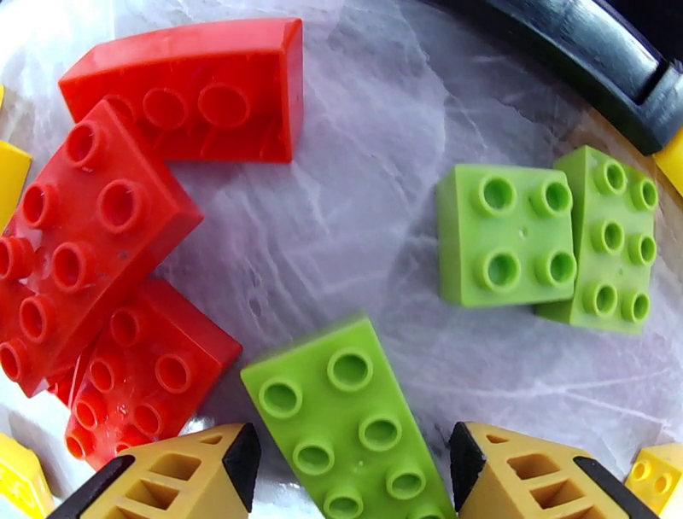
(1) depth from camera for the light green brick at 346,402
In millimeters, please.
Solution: Somewhere near 72 mm.
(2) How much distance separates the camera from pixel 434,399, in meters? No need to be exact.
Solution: Looks like 0.09 m.
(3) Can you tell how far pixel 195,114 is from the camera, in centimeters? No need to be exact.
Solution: Depth: 7 cm.
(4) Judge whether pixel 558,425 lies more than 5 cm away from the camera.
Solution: yes
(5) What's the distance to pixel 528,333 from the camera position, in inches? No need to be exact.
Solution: Maybe 4 in.
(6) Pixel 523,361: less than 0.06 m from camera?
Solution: no
